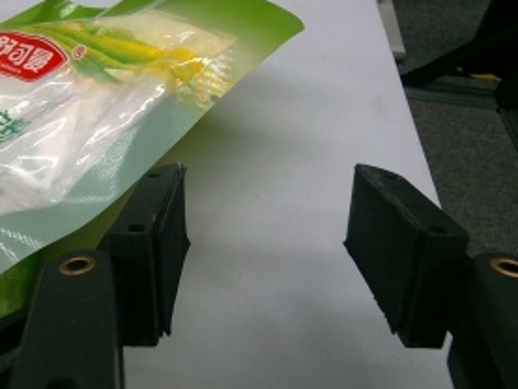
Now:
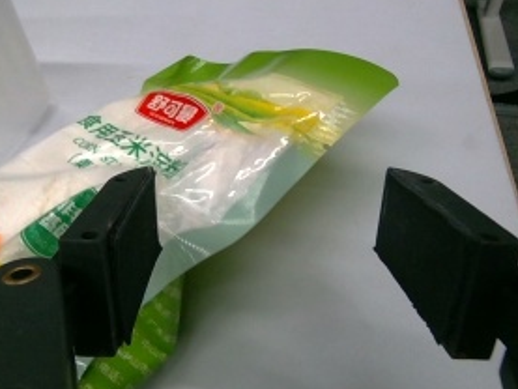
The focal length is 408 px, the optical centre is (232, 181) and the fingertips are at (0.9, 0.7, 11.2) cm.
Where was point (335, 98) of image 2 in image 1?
[227, 39]
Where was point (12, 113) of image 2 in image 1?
out of view
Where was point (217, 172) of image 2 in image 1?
[66, 133]
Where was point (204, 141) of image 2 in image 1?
[58, 94]
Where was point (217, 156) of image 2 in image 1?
[69, 111]
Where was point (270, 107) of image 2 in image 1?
[145, 49]
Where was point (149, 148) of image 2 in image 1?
out of view
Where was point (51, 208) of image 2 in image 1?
out of view
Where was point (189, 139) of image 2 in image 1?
[38, 92]
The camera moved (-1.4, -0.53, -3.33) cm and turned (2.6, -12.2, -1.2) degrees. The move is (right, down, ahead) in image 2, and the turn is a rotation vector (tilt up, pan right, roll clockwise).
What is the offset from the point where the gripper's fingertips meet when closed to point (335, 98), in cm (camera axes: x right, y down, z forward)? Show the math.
In image 1: (227, 39)
Lens distortion: small
Corrected for the turn = (227, 39) rotated by (-2.6, 12.2, 1.2) degrees = (317, 58)
Disparity in y = 58 - 98 = -40 px
Pixels from centre = 58 - 181 = -123 px
Depth = (focal length · move down - pixels from centre · move ahead) / disparity = (408 · (-0.53) - (-123) · (-3.33)) / (-40) = (-216.24 - 409.59) / (-40) = -625.83 / (-40) = 15.6 cm
Right of the camera = (x - centre x) · depth / focal length = (335 - 232) · 15.6 / 408 = 3.9 cm
Down from the camera = (y - centre y) · depth / focal length = (98 - 181) · 15.6 / 408 = -3.2 cm
From the fingertips = (right, down, depth) - fingertips = (3.9, -3.2, 15.6) - (0.9, 0.7, 11.2) = (3.0, -3.9, 4.4) cm
Between the fingers? no
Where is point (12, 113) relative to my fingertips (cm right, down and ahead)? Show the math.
In image 1: out of view, so can't triangulate
Depth by eye ≈ 23.0 cm
Right of the camera = (x - centre x) · depth / focal length = (12 - 232) · 23.0 / 408 = -12.4 cm
Down from the camera = (y - centre y) · depth / focal length = (113 - 181) · 23.0 / 408 = -3.8 cm
From the fingertips = (right, down, depth) - fingertips = (-12.4, -3.8, 23.0) - (0.9, 0.7, 11.2) = (-13.3, -4.5, 11.8) cm
Between the fingers? no
